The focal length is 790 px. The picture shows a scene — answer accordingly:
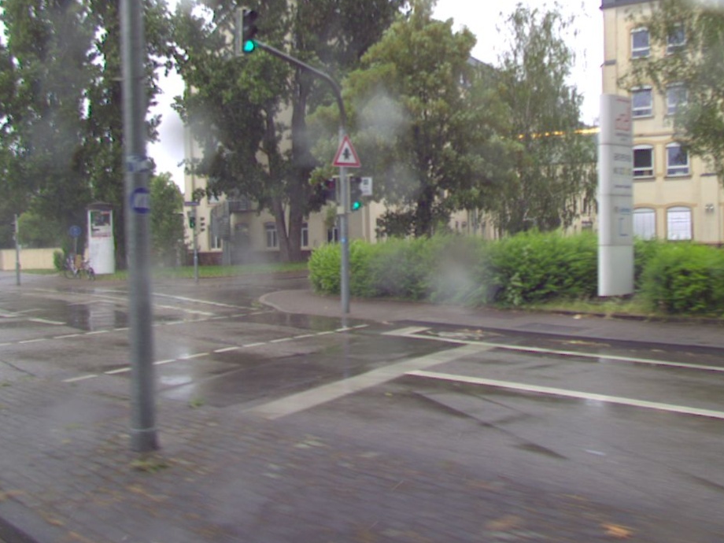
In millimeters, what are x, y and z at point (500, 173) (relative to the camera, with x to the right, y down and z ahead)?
(5439, -3730, 30462)

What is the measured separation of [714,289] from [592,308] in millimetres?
2353

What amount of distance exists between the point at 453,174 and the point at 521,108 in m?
9.78

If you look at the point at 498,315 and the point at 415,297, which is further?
the point at 415,297

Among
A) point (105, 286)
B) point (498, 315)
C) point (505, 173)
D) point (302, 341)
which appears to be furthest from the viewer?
point (105, 286)

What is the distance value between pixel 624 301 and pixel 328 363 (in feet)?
24.5

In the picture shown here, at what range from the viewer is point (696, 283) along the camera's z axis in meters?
13.5

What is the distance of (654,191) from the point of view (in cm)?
4815

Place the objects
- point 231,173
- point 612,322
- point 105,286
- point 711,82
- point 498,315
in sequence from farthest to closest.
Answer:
point 231,173, point 105,286, point 711,82, point 498,315, point 612,322

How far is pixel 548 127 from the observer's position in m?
37.5

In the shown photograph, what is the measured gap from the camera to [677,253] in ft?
46.3

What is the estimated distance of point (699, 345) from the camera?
11370 mm

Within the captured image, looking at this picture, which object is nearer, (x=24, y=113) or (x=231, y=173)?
(x=24, y=113)

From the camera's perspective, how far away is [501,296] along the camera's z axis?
55.2 feet

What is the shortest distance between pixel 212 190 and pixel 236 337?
133 feet

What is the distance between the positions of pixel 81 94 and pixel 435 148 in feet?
99.1

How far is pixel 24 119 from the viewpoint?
4796 centimetres

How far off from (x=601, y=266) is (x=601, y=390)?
2741 mm

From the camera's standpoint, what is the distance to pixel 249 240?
63.9 meters

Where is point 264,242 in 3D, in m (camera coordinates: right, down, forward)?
(-7.78, -2.29, 63.31)

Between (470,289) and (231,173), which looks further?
(231,173)

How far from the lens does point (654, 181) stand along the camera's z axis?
48082 mm

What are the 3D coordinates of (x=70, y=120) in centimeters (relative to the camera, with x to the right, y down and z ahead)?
(-1773, -894, 4835)
